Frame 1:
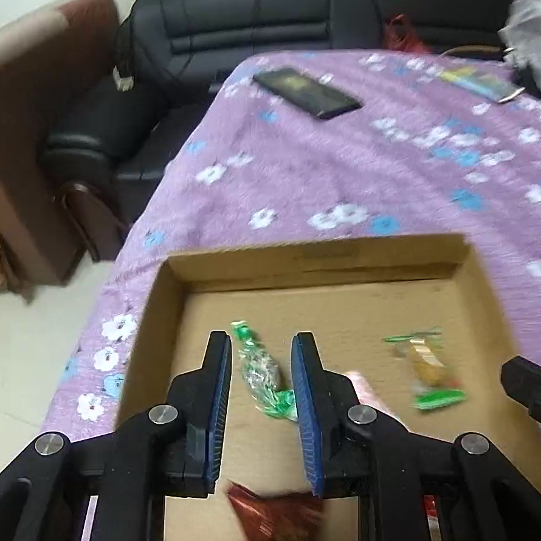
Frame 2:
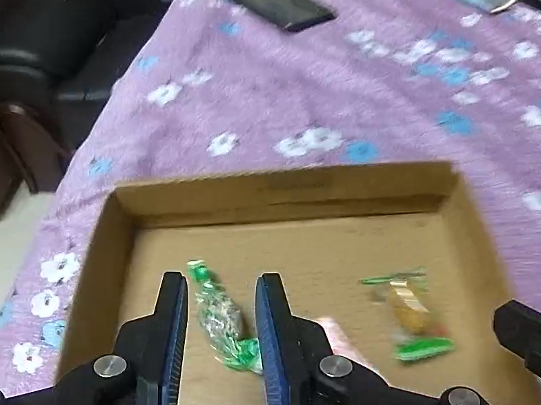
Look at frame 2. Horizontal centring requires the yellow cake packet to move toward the left.
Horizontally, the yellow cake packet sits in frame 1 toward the right.
